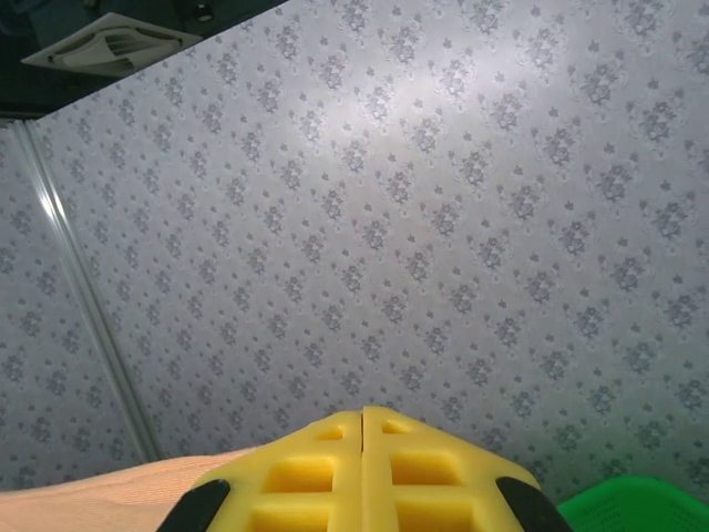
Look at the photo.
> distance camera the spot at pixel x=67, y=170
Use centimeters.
87.5
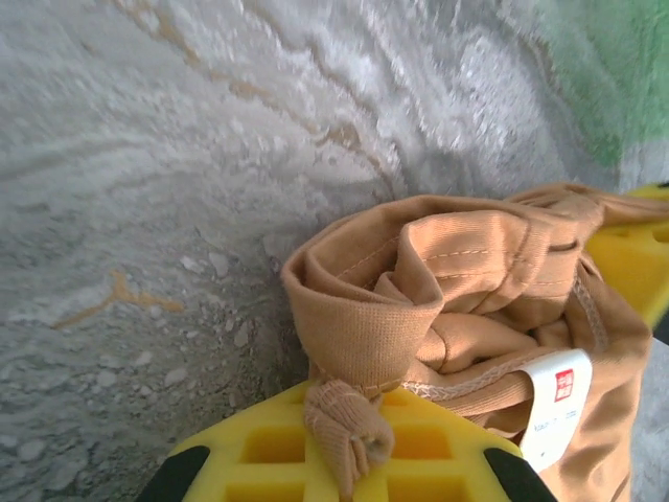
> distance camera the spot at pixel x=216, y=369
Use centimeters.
8.7
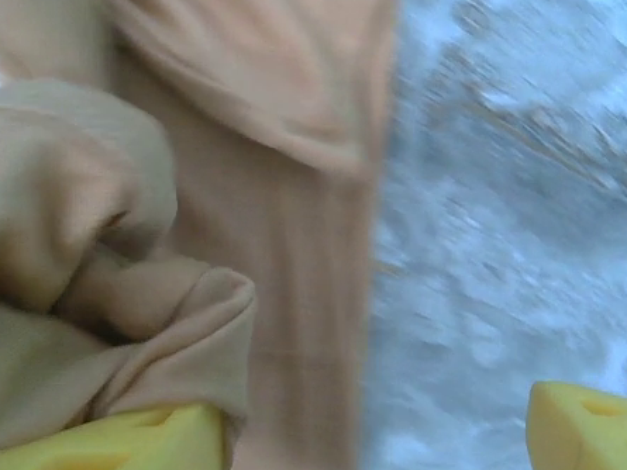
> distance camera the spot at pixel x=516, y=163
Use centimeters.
16.7
